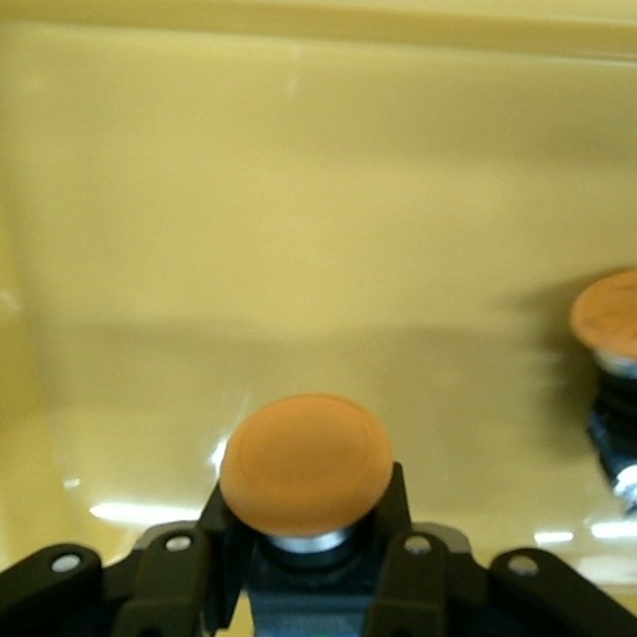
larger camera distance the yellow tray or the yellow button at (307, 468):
the yellow tray
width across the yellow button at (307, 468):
3.8 centimetres
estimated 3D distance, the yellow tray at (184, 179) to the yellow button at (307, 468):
9.7 centimetres
